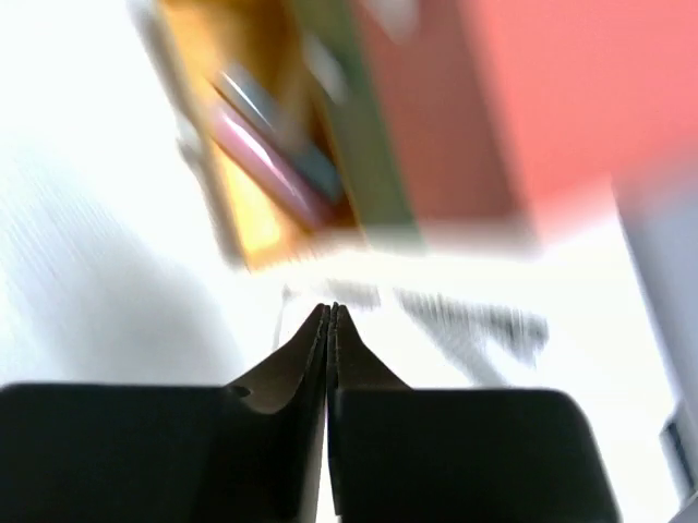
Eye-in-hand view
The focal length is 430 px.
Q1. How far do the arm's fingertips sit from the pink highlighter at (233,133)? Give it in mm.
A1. 205 millimetres

